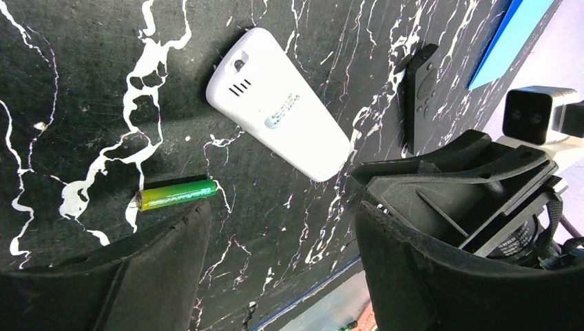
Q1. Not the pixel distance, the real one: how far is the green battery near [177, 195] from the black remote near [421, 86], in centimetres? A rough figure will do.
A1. That's roughly 25 centimetres.

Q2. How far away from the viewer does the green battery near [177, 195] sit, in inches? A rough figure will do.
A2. The green battery near [177, 195] sits about 6 inches away.

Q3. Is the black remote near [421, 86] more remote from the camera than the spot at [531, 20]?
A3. no

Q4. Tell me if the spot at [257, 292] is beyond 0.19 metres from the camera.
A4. yes

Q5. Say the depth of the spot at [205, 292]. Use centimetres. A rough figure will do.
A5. About 25 centimetres from the camera.

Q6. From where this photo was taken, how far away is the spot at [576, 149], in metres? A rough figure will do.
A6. 0.22 metres.

